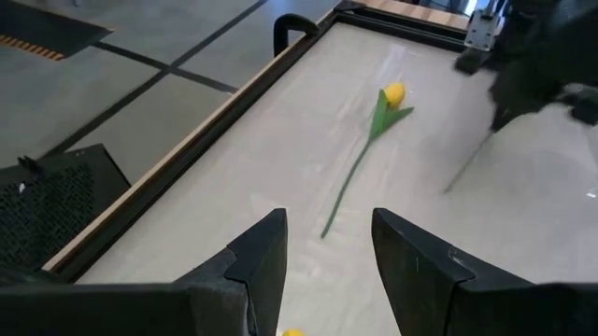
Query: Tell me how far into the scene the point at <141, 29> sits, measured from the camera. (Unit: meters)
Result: About 2.328 meters.
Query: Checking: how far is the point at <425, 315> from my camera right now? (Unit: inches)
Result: About 2.7 inches.
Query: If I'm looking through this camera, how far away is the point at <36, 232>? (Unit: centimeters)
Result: About 63.5 centimeters.
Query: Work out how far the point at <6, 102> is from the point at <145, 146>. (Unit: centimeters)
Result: About 98.1 centimeters.
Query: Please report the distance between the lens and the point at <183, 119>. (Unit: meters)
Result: About 1.691 meters.
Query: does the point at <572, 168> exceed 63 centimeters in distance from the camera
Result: Nope.
